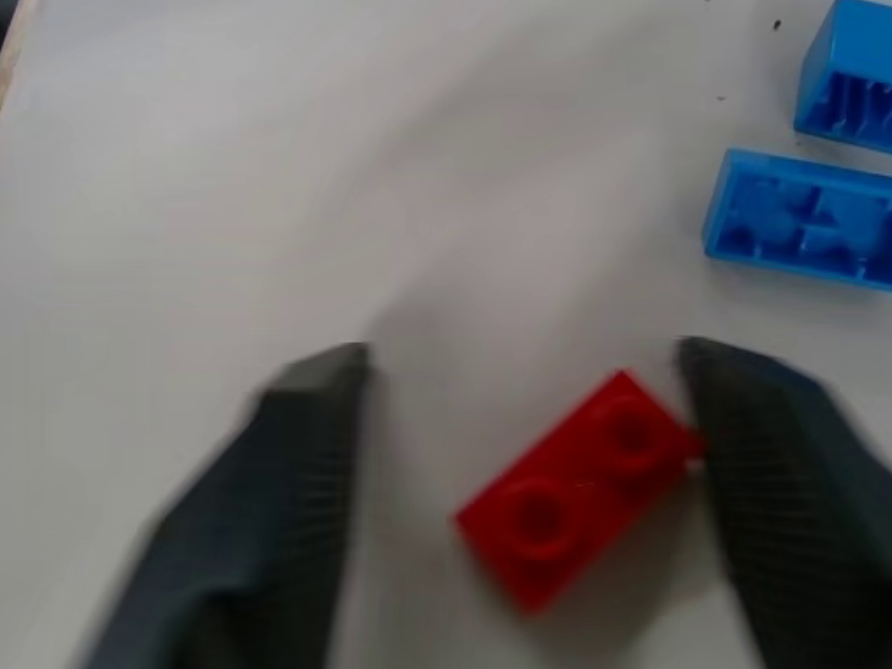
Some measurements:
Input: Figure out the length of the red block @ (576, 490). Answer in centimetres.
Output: ~3.2 cm.
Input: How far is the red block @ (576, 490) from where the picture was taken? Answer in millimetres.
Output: ~90 mm.
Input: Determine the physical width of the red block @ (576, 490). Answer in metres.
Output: ~0.016 m.
